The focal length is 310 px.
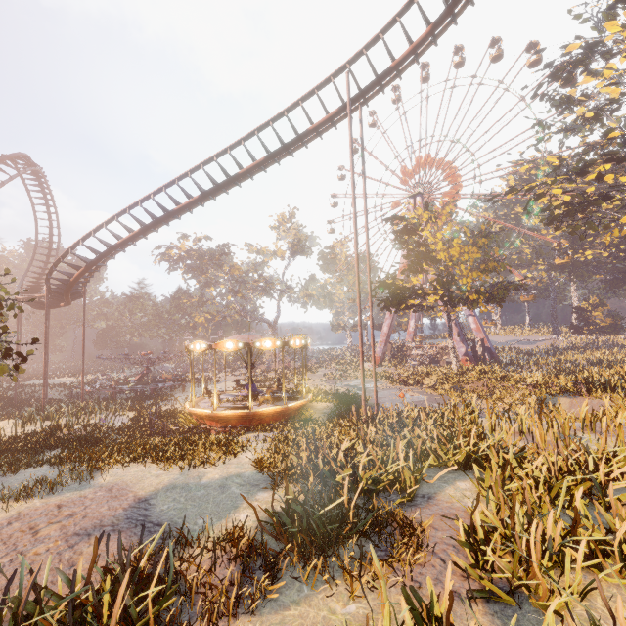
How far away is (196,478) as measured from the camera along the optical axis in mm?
8734

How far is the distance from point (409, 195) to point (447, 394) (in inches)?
1351

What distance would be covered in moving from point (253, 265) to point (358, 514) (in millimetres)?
63967

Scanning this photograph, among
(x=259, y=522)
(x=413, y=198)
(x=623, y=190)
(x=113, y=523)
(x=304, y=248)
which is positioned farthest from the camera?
(x=304, y=248)

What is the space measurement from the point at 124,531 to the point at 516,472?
8.79 metres

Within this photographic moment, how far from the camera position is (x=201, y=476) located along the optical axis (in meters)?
8.85

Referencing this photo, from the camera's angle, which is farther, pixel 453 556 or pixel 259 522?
pixel 259 522

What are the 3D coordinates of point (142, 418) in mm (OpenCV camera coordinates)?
(-12116, 7464, 22219)

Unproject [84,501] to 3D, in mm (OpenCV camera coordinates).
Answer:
(-5624, 4636, 7707)

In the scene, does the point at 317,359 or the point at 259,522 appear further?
the point at 317,359

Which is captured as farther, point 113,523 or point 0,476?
point 0,476

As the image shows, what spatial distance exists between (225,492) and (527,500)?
6573mm

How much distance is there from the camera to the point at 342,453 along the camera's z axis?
28.7 feet

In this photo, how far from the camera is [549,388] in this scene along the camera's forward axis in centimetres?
2019

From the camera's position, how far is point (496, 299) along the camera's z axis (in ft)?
102

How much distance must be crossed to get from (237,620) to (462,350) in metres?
42.0

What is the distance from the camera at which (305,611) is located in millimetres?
4363

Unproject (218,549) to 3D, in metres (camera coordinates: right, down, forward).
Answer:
(-1.64, 4.11, 5.45)

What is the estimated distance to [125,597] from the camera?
3.88m

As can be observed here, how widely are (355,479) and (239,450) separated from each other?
205 inches

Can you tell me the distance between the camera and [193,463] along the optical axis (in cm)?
990

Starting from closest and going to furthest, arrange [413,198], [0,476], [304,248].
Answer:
[0,476], [413,198], [304,248]

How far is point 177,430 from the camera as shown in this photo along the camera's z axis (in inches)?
742
